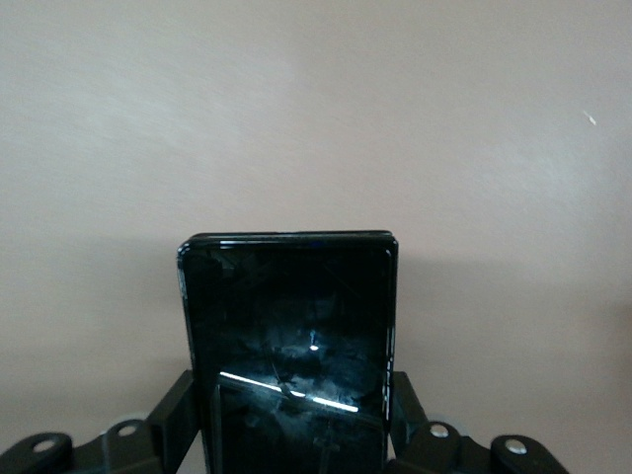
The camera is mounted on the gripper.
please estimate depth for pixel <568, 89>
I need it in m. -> 0.23 m
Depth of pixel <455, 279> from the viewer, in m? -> 0.23 m
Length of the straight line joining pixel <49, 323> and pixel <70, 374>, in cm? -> 3 cm
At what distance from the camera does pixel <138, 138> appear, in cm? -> 19 cm
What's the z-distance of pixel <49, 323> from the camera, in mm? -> 196 mm
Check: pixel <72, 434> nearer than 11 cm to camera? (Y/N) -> N
